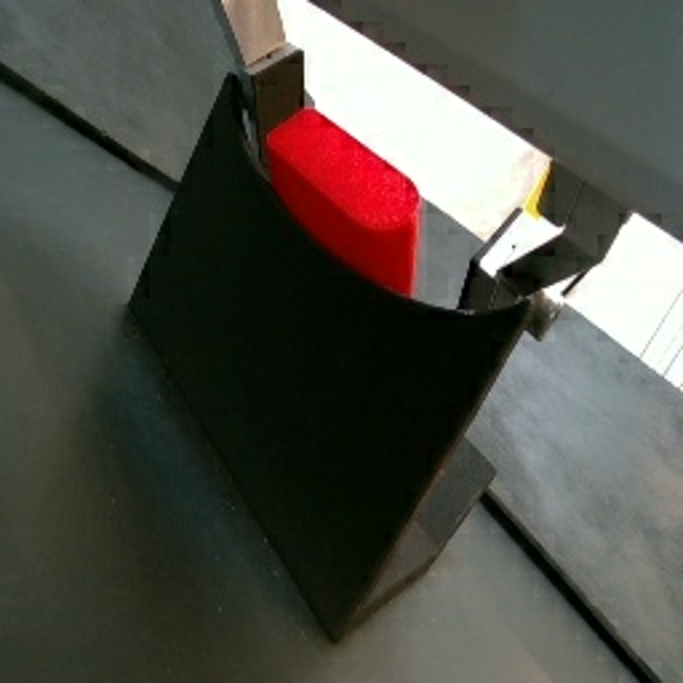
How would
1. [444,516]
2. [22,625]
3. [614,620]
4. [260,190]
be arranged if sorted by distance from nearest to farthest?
[22,625]
[260,190]
[444,516]
[614,620]

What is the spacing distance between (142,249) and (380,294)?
0.159m

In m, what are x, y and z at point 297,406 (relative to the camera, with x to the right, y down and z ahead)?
(-0.010, 0.013, 0.115)

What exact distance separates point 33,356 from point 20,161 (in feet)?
0.427

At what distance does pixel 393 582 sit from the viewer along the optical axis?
0.123 meters

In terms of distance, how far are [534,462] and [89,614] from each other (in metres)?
0.309

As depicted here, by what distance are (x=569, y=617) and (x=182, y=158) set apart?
0.397 m

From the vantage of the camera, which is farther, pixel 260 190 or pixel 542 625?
pixel 542 625

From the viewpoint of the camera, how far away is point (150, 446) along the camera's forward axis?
0.355 ft

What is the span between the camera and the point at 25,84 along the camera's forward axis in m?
0.276

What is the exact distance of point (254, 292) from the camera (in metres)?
0.127

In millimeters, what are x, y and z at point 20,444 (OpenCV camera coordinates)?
(-62, 15, 82)

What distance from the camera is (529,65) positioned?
0.069m

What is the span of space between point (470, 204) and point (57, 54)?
460 mm

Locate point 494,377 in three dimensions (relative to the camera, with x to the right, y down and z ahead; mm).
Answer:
(36, 6, 93)

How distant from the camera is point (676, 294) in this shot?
0.440m

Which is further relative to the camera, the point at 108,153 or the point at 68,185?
the point at 108,153

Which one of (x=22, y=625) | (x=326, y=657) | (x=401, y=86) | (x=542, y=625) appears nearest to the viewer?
(x=22, y=625)

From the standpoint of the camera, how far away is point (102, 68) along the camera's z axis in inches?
12.69

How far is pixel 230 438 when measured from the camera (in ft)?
0.410

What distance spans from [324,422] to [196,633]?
0.155 feet

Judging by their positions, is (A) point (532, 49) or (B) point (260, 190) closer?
(A) point (532, 49)

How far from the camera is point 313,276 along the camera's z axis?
0.116 metres
